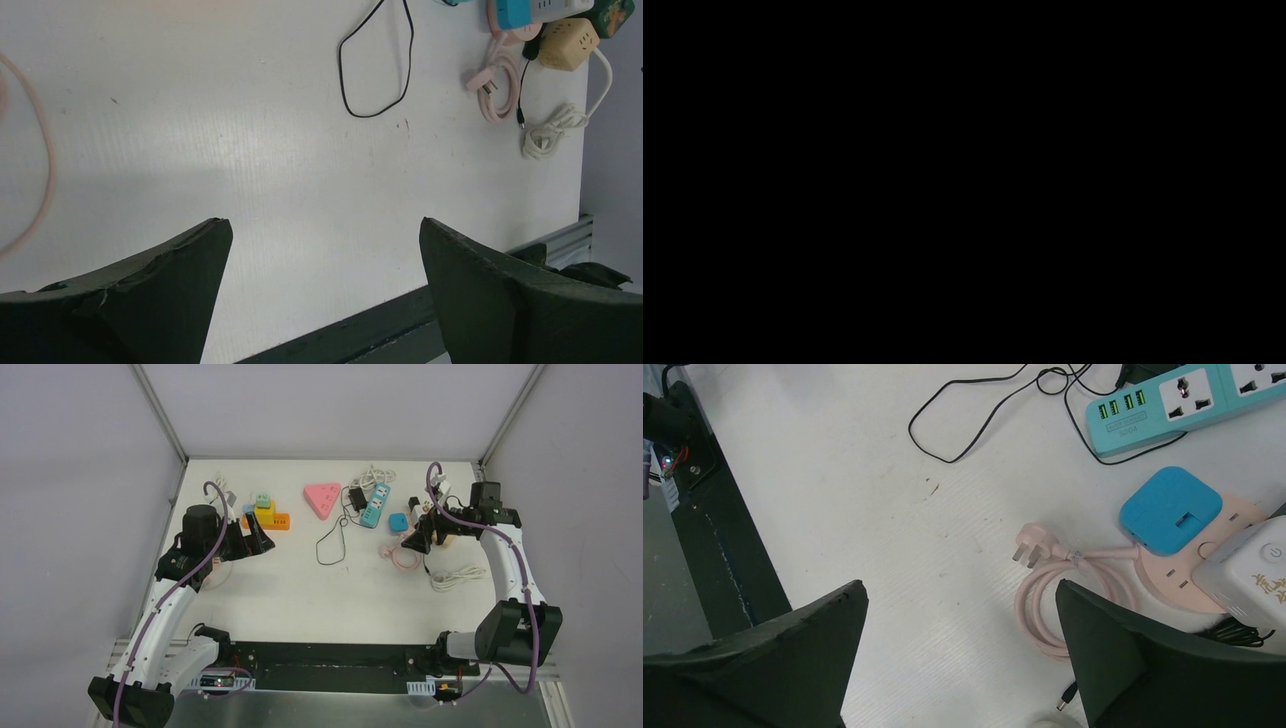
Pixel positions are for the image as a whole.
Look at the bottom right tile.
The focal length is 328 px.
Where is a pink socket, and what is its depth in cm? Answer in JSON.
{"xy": [1174, 577], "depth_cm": 26.8}
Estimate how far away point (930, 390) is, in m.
0.397
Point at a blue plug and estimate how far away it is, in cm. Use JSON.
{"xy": [1172, 508], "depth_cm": 26.1}
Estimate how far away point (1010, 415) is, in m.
0.362
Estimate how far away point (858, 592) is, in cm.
13.8
